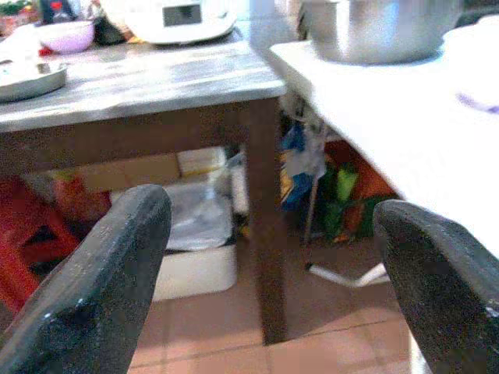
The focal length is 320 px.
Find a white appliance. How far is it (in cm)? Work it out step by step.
Position in the image: (158, 21)
Edges: (125, 22), (235, 22)
Span in the image = 235 - 125 = 110 px
True span: about 25.6 cm
Depth = focal length * true span / span in the image = 320 * 25.6 / 110 = 74.5 cm
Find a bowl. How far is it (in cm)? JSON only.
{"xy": [68, 37], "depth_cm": 79.5}
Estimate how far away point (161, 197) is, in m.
0.09
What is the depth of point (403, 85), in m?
0.40
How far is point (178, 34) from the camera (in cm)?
72.9
